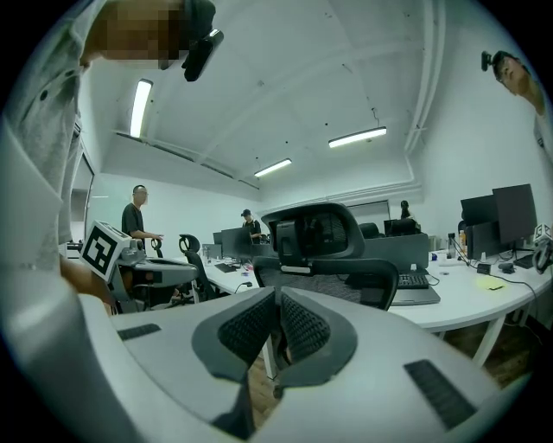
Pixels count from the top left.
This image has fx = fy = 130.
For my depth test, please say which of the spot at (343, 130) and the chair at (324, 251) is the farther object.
Farther: the spot at (343, 130)
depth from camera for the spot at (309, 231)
Its depth is about 0.34 meters.
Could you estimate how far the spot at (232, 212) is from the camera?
Roughly 4.24 meters.
